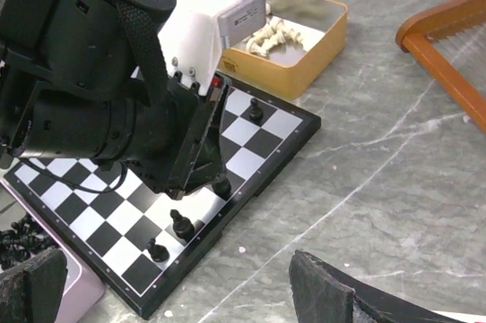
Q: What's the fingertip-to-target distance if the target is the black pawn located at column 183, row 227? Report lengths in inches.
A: 9.3 inches
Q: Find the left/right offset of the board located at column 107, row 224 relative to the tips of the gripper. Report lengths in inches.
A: left 3.4 inches
